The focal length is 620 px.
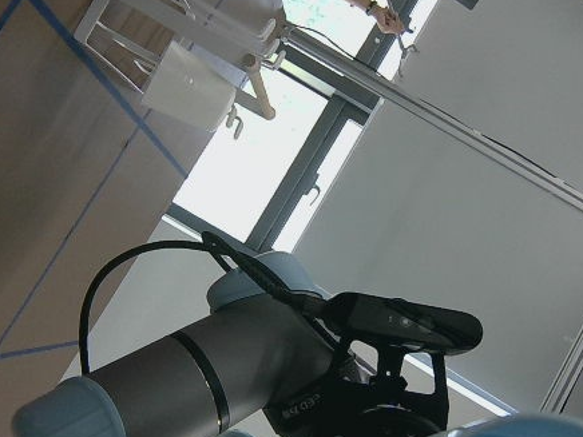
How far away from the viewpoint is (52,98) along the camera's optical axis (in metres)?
0.69

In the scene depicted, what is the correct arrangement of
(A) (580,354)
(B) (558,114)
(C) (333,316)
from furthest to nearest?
1. (B) (558,114)
2. (A) (580,354)
3. (C) (333,316)

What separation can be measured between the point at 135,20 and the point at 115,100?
0.12m

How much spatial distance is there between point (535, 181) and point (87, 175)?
923mm

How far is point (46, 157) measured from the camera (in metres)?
0.74

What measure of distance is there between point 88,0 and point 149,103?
0.375 feet

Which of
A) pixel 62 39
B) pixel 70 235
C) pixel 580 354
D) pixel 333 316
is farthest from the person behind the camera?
pixel 580 354

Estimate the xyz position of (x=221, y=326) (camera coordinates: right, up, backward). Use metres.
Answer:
(-0.050, -0.077, -0.445)

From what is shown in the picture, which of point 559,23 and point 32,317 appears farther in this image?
point 559,23

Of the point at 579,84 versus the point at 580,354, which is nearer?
the point at 580,354

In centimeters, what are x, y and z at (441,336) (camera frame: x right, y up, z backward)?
(8.7, -6.8, -35.2)

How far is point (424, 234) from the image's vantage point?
251.8 cm

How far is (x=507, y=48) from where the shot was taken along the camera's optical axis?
2601 millimetres

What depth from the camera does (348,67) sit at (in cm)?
135.7

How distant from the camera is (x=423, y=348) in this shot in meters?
0.36

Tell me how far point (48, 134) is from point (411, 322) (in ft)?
1.71

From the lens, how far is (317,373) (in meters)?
0.45

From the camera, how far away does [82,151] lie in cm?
82.1

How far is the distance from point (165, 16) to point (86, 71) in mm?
128

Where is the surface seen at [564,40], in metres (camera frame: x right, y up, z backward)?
(1.152, 0.751, -2.582)

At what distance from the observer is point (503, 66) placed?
2597 millimetres

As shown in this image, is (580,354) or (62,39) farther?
(580,354)

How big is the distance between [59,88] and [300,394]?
0.44 metres
